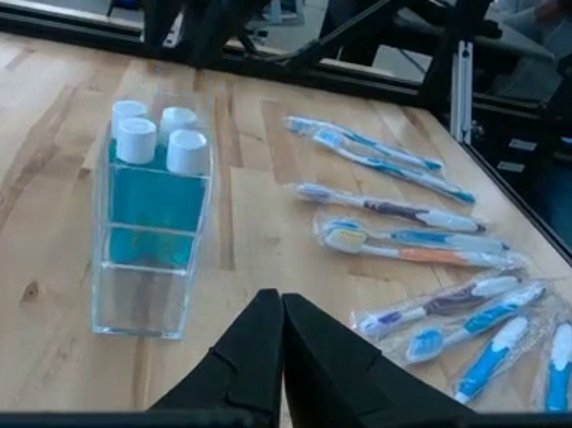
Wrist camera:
Question: Suppose a fan blew on the white cap at (137, 129) from the side that faces away from the centre of the picture. Which way would it get pushed, left or right?
Answer: right

Question: If the camera wanted to lean toward the white cap at (137, 129), which way would it lean, right or left?
Answer: left

